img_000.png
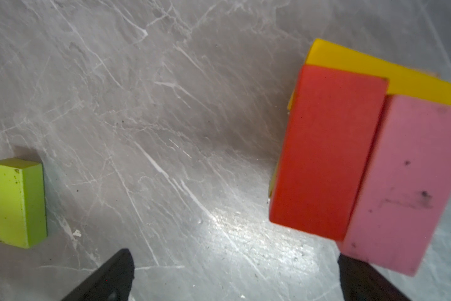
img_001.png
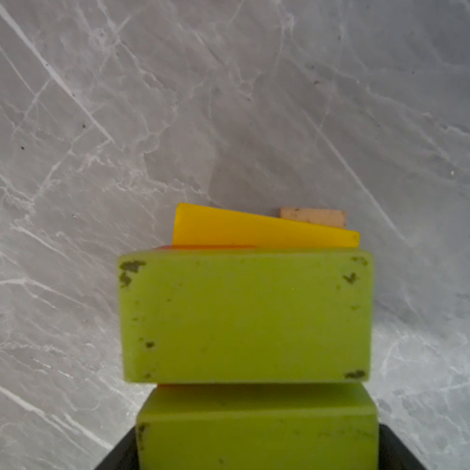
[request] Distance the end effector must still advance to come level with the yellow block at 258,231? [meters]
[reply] 0.034 meters
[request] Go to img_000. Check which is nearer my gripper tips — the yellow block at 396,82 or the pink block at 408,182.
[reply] the pink block
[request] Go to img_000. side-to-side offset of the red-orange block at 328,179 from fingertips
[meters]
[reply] 0.037 meters right
